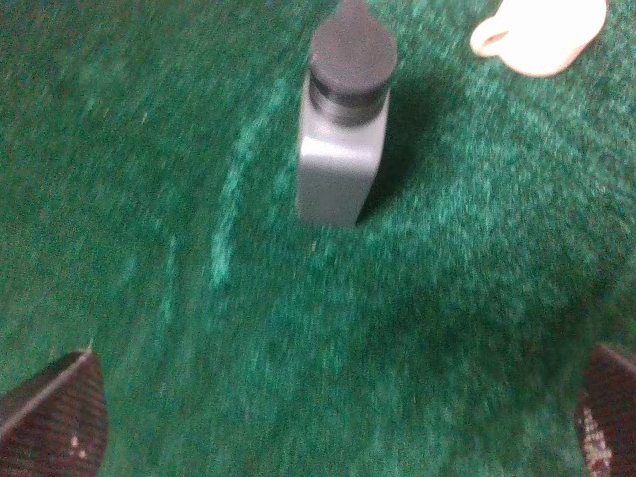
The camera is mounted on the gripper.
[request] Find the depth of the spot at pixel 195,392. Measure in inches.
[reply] Roughly 10.5 in.
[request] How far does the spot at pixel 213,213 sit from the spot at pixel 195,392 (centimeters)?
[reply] About 8.6 cm, straight-line.
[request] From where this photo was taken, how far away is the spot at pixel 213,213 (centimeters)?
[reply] Roughly 29.7 cm.
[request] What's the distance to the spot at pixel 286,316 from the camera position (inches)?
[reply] Somewhere near 11.1 in.
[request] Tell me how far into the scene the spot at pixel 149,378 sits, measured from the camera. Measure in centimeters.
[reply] I'd estimate 26.6 cm.
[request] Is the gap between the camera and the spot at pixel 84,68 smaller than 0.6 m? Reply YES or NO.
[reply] YES
